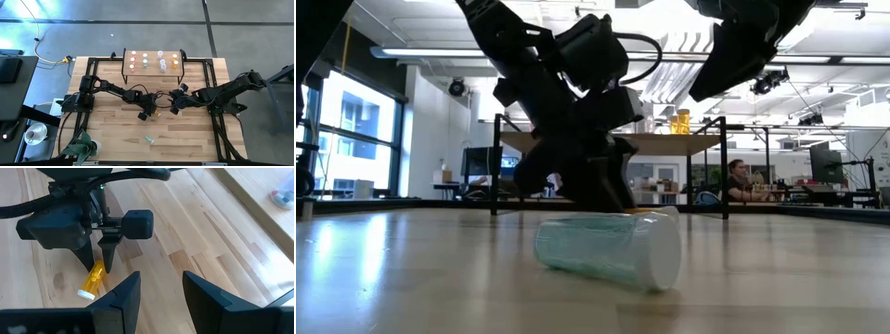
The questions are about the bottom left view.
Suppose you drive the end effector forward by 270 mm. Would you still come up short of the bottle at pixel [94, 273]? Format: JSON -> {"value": false}
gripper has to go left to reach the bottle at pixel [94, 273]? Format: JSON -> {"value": true}
